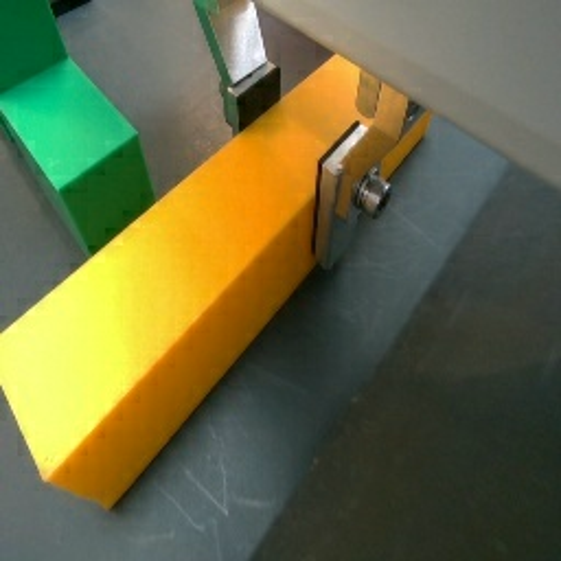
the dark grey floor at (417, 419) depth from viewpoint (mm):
95
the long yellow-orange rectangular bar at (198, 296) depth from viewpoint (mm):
97
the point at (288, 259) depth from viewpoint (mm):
121
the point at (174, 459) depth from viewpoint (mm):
116
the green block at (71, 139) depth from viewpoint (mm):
116
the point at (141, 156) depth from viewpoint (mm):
124
